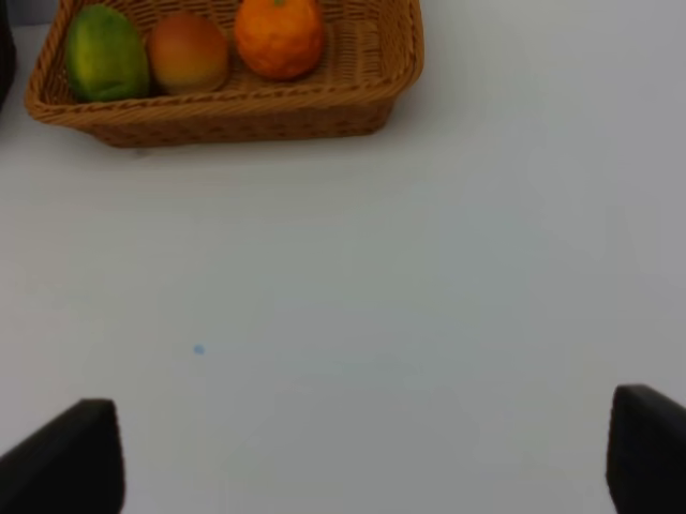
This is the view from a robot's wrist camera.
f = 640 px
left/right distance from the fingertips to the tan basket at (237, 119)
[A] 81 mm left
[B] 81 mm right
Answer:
A
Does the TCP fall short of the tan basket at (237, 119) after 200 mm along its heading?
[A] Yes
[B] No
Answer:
A
